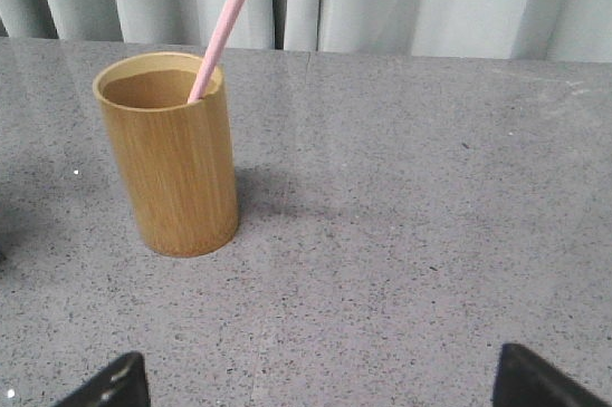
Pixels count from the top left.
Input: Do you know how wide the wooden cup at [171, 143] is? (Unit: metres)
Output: About 0.077 m
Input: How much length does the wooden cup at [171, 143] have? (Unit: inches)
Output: About 5.8 in
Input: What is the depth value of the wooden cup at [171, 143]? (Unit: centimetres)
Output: About 34.6 cm
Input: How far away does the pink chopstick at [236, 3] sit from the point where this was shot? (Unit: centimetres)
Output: About 28.2 cm
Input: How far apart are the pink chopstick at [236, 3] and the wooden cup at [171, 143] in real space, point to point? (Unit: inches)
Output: About 4.0 in
